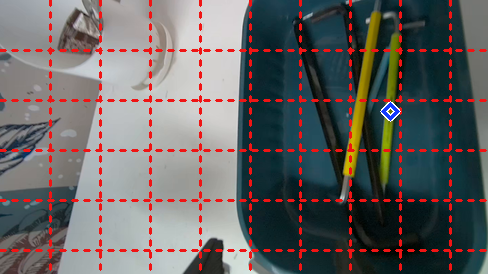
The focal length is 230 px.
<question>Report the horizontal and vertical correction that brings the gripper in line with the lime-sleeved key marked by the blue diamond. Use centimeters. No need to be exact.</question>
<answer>right: 10 centimeters, then up: 0 centimeters</answer>
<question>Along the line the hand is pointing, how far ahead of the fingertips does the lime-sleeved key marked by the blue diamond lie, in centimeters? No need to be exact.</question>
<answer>12 centimeters</answer>
